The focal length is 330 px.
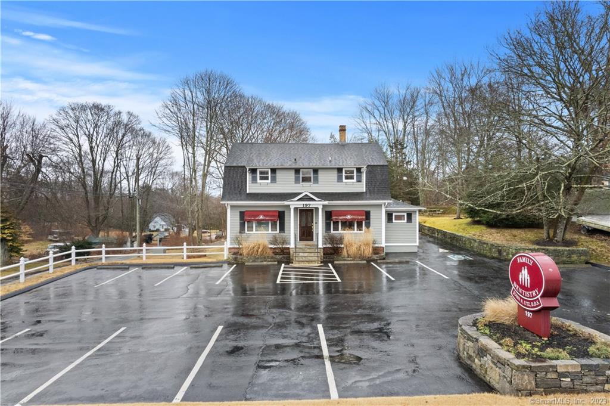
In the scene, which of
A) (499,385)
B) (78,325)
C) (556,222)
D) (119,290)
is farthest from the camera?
(556,222)

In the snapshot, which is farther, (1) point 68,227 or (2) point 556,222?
(1) point 68,227

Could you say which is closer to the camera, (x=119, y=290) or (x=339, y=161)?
(x=119, y=290)

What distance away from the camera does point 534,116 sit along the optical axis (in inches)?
661

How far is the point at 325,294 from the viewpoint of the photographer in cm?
1141

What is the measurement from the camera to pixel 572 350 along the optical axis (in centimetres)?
541

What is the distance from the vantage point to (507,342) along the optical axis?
5609 mm

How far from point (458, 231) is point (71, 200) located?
3561 cm

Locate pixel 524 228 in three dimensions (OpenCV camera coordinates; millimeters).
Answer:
(15211, 1734, 22891)

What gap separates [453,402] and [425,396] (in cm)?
40

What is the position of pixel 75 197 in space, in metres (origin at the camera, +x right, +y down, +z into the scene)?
(-23.03, -0.54, 33.12)

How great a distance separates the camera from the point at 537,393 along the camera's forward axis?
4.88 metres

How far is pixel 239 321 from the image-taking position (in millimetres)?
8734

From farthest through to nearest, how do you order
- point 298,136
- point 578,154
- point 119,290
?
point 298,136 > point 578,154 > point 119,290

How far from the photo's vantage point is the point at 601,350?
5.26m

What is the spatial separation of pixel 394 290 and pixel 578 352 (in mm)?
6759

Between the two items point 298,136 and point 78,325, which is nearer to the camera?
point 78,325

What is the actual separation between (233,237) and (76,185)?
23.3m

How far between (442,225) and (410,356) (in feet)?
78.8

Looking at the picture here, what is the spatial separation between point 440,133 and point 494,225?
13141mm

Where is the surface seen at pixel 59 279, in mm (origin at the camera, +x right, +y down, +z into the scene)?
(-10855, 3368, 14594)

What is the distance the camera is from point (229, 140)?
3466 cm

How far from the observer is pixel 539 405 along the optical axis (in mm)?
4633
